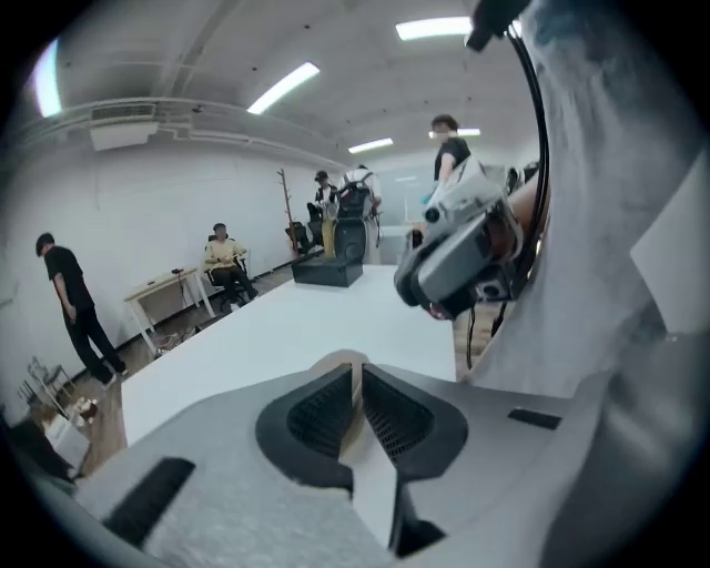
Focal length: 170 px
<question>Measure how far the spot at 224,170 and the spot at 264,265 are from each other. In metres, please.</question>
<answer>2.06 metres</answer>
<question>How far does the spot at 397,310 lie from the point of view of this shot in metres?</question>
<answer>0.41 metres</answer>
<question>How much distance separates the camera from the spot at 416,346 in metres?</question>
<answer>0.29 metres</answer>
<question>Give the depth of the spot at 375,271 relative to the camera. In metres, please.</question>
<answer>0.67 metres</answer>
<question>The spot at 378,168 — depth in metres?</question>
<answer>4.12 metres</answer>
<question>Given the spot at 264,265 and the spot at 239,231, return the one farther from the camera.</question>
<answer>The spot at 264,265</answer>
